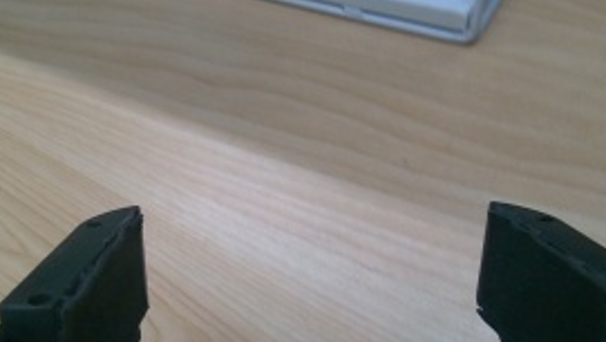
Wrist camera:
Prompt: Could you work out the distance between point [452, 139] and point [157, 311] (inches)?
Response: Close to 5.1 in.

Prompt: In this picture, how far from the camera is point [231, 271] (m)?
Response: The depth is 0.164 m.

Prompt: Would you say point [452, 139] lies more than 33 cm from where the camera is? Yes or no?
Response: No

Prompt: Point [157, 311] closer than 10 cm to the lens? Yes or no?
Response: No

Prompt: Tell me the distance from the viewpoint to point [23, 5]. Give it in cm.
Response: 29.1 cm from the camera.

